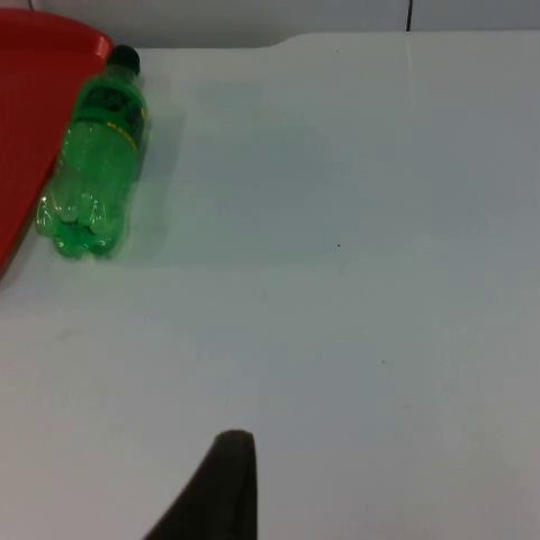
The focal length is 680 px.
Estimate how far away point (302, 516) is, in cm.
39.6
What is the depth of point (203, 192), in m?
0.580
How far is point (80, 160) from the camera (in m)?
0.528
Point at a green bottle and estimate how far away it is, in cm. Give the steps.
Location: (86, 197)
Edge pixels: (63, 143), (139, 162)
Apparent size = sqrt((139 - 63)^2 + (162 - 143)^2) = 78 px
Physical size: about 6.2 cm
Depth = focal length * physical size / apparent size = 680 * 6.2 / 78 = 54.1 cm
